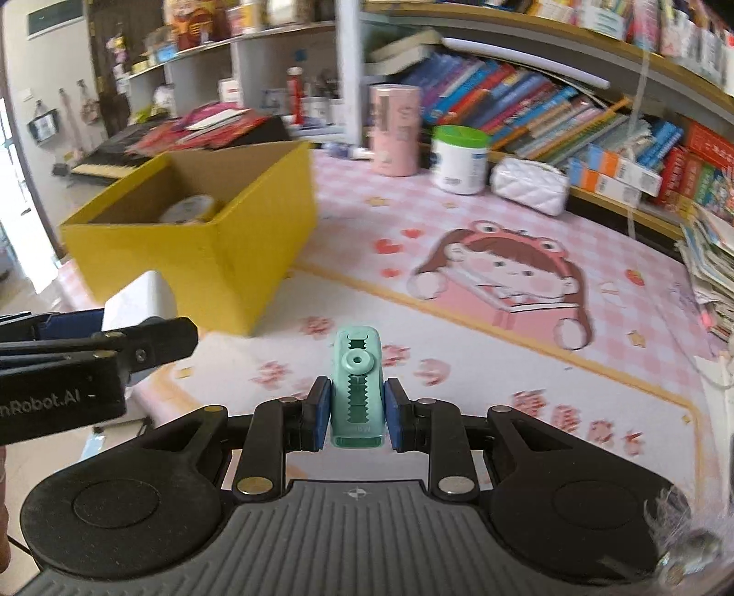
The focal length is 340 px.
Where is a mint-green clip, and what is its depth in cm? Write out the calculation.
Position in the image: (357, 390)
Endpoints: (333, 388), (384, 386)
Size in the image = sqrt((384 - 333)^2 + (388 - 386)^2) = 51 px
Real size: about 1.9 cm
Depth = focal length * real size / size in the image = 340 * 1.9 / 51 = 12.7 cm
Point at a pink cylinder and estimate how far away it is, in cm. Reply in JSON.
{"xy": [395, 138], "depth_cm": 55.0}
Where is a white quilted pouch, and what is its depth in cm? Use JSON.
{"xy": [532, 184], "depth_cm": 47.4}
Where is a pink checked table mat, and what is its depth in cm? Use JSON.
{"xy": [620, 321], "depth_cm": 31.6}
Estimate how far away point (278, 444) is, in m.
0.07
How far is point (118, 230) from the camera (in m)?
0.26
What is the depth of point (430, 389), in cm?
27.1
